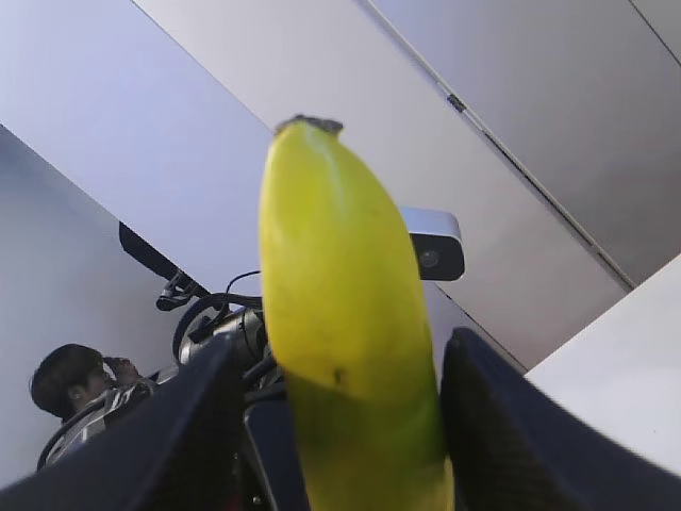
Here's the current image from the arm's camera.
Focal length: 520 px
> To line the hand up with the banana at pixel [341, 319], how far left or right, and how far up or down?
I'd say 0.0 centimetres right and 1.7 centimetres up.
